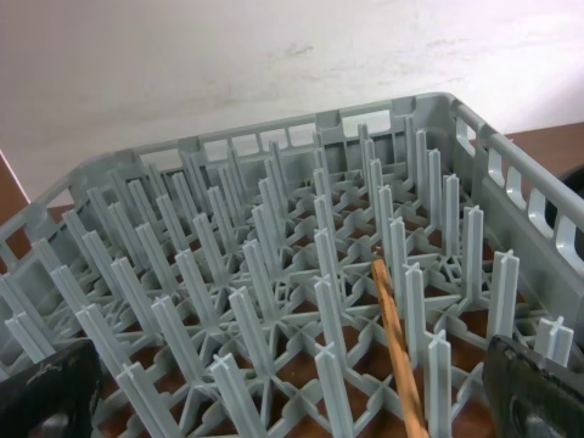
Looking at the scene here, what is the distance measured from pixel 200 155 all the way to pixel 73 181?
16.3 cm

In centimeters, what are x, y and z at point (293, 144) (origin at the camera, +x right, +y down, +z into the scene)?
(0.3, -10.3, 54.5)

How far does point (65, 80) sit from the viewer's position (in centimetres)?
58.6

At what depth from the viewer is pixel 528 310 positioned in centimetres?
28.5

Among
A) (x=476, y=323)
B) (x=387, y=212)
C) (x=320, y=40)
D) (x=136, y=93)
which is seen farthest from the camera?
(x=136, y=93)

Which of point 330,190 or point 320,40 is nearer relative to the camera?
point 330,190

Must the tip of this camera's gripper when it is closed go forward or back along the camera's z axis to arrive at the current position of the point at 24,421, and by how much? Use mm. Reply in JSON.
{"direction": "back", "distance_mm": 25}

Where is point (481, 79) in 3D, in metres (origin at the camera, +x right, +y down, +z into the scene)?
(0.264, -0.194, 0.546)

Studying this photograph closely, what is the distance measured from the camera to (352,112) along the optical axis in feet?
1.649

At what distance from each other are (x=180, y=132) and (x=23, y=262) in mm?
305

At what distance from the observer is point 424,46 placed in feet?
1.739

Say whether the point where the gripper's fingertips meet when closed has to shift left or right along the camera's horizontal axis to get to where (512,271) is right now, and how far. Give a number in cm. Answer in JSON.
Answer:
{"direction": "right", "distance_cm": 12.6}

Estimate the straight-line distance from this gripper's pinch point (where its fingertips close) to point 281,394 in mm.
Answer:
194

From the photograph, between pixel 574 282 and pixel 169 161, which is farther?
pixel 169 161

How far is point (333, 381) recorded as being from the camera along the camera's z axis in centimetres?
19.7

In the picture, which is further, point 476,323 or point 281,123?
point 281,123

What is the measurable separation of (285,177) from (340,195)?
0.273 feet

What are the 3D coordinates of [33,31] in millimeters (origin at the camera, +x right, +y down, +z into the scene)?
(-363, -264, 553)

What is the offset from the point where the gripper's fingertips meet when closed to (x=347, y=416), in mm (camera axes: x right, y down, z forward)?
(30, 73, 118)

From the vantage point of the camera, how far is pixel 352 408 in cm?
25.3

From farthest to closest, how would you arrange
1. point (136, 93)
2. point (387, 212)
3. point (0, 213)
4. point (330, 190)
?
1. point (0, 213)
2. point (136, 93)
3. point (330, 190)
4. point (387, 212)

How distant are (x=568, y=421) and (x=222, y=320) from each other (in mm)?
296

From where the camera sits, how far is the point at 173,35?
0.545m

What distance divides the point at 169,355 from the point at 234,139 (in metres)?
0.346

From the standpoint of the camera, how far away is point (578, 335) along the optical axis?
24.8cm

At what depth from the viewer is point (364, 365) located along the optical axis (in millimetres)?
283

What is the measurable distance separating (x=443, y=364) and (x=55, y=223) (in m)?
0.436
